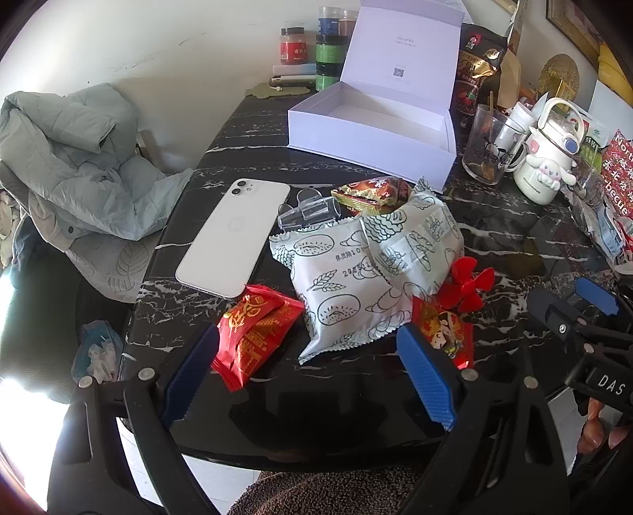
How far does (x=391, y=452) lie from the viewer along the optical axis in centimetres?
12.0

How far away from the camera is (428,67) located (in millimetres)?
326

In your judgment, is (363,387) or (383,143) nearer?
(363,387)

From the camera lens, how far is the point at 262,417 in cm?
13.8

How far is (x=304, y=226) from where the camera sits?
0.740ft

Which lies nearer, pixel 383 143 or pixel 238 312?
pixel 238 312

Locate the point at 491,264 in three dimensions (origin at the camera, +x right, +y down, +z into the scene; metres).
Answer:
(0.199, 0.012, 0.210)

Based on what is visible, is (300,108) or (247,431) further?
(300,108)

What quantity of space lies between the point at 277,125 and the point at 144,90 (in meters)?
0.598

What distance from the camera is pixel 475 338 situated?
165 millimetres

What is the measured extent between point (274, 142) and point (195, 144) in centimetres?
56.4

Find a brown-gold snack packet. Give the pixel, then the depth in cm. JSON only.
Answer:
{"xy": [371, 194], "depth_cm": 20.0}

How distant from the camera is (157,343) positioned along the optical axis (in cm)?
16.4

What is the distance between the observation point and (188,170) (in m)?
0.692

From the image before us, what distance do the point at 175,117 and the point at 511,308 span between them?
94.9 centimetres

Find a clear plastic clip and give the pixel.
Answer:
[309,212]

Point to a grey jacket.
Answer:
(79,166)

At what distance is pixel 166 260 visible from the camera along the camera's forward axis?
213 mm

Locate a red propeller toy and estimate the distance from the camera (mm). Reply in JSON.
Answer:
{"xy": [466, 285], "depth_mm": 167}

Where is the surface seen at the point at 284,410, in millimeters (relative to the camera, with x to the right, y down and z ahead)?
(-16, 107, 142)

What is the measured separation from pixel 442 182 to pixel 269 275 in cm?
23.4

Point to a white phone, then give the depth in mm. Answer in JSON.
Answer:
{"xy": [234, 237], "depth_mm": 220}
